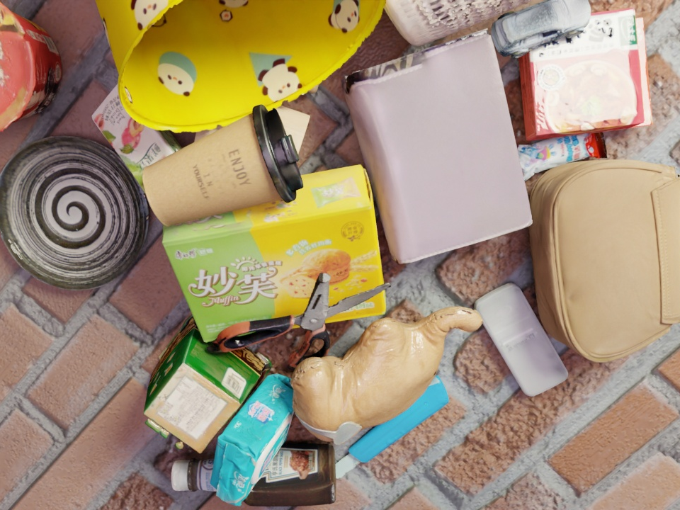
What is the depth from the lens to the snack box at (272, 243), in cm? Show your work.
Edge pixels: (182, 292), (376, 217)
Real span across the view ≈ 21.9 cm
Span in the image = √((376 − 182)² + (292 − 217)²) = 208 px
Focal length ≈ 650 px
Distance = focal length × real span / span in the image = 650 × 21.9 / 208 = 68.4 cm
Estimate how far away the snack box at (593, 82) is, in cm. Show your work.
Edge pixels: (520, 82), (646, 66)
Real span across the view ≈ 12.6 cm
Span in the image = √((646 − 520)² + (82 − 66)²) = 127 px
Distance = focal length × real span / span in the image = 650 × 12.6 / 127 = 64.5 cm
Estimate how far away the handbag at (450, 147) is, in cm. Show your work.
Edge pixels: (411, 53), (467, 246)
Real span across the view ≈ 20.3 cm
Span in the image = √((467 − 411)² + (246 − 53)²) = 201 px
Distance = focal length × real span / span in the image = 650 × 20.3 / 201 = 65.6 cm
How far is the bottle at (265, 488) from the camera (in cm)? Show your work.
Edge pixels: (170, 477), (335, 472)
Real span across the view ≈ 19.8 cm
Span in the image = √((335 − 170)² + (477 − 472)²) = 165 px
Distance = focal length × real span / span in the image = 650 × 19.8 / 165 = 78.0 cm
